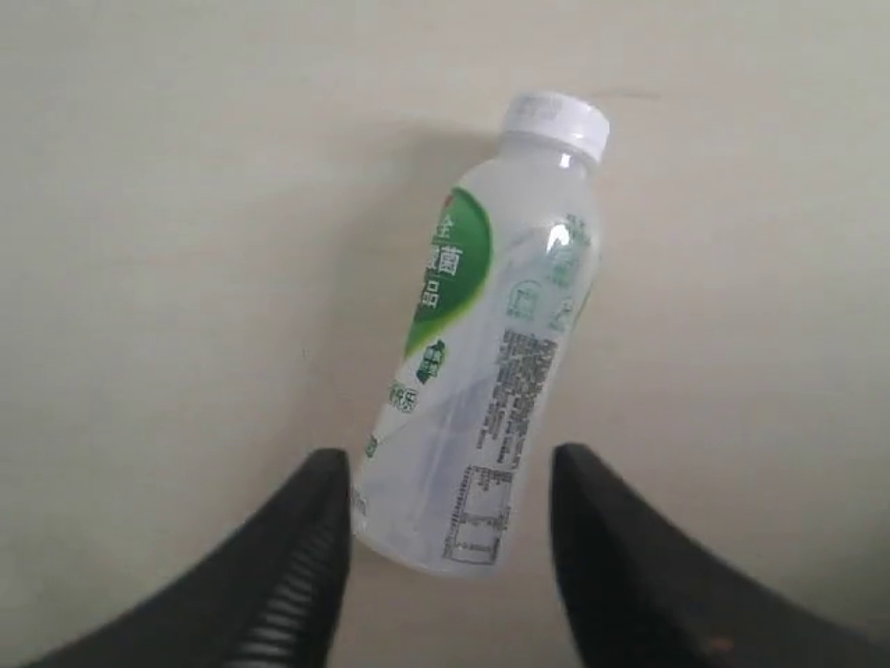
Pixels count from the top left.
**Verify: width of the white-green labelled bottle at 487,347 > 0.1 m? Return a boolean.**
False

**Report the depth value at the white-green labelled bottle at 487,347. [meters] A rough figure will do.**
0.24 m.

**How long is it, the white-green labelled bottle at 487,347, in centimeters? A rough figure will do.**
18 cm.

